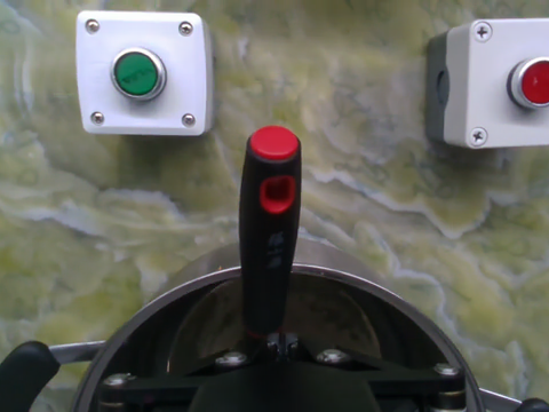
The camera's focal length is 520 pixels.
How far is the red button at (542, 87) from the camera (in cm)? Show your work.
True size ≈ 2.4 cm
Endpoints: (542, 61), (542, 104)
Apparent size = 104 − 61 = 43 px
Depth = focal length × true size / apparent size = 520 × 2.4 / 43 = 29.0 cm
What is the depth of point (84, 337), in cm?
40.6
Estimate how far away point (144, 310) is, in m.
0.27
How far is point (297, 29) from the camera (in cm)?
37.0
